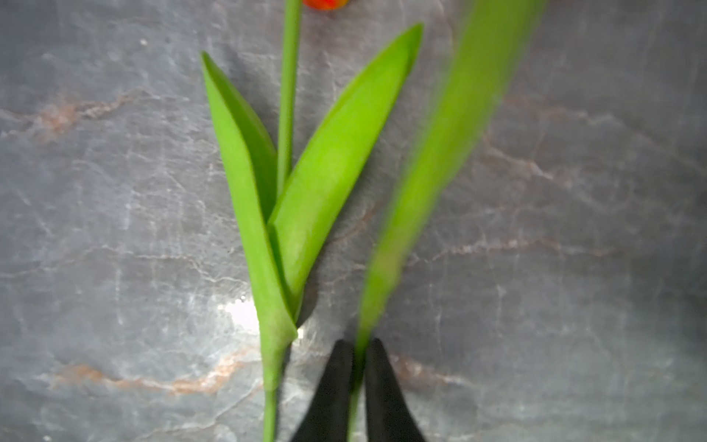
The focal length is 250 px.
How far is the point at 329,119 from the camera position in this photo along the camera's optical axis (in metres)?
0.071

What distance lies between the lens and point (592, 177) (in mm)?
86

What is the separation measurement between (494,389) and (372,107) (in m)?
0.107

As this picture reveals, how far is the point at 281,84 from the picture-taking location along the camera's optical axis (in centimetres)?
8.8

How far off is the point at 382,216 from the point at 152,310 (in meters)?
0.101

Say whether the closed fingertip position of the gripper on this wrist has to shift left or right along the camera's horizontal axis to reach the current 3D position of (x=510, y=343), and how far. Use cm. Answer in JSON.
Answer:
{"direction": "right", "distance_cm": 5.8}

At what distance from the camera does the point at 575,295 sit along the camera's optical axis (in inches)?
3.56

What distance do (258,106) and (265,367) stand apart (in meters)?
0.089

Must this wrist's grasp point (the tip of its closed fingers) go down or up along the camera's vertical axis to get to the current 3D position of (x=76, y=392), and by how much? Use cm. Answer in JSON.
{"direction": "down", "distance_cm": 2.2}

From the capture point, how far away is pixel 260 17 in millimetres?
87

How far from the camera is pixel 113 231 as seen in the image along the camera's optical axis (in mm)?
99

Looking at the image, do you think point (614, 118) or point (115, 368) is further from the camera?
point (115, 368)

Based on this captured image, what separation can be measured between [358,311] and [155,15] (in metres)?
0.126

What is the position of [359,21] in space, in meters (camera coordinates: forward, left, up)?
(0.085, -0.001, 0.062)

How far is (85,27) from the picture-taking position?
91 millimetres

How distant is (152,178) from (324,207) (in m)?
0.073

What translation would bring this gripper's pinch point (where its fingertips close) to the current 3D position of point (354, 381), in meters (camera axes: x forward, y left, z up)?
(0.003, 0.001, -0.011)

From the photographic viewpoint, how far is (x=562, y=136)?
8.5cm

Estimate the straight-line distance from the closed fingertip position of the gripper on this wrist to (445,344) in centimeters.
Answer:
3.4

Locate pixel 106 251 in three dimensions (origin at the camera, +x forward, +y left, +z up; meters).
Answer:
(0.100, 0.101, -0.014)

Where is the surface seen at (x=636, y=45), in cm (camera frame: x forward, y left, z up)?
(8.1, -9.3, 5.2)

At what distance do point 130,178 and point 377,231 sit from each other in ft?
0.322

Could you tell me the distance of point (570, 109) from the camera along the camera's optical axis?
8.4cm

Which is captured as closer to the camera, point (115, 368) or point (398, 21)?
point (398, 21)
